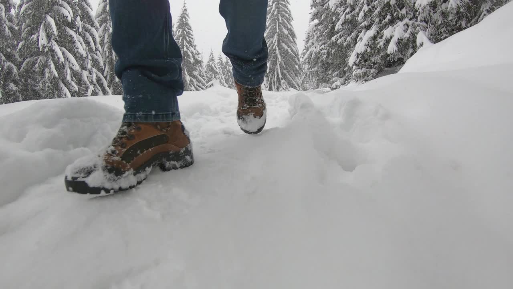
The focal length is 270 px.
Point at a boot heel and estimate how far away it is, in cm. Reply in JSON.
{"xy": [177, 159], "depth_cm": 60.8}
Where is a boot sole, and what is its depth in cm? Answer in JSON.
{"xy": [151, 163], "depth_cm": 57.2}
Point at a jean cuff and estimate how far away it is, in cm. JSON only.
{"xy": [151, 117], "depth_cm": 58.5}
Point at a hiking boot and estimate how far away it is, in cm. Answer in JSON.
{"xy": [131, 158], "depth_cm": 53.5}
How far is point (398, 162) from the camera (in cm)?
51.5
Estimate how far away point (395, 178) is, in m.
0.488
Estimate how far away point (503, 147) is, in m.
0.485
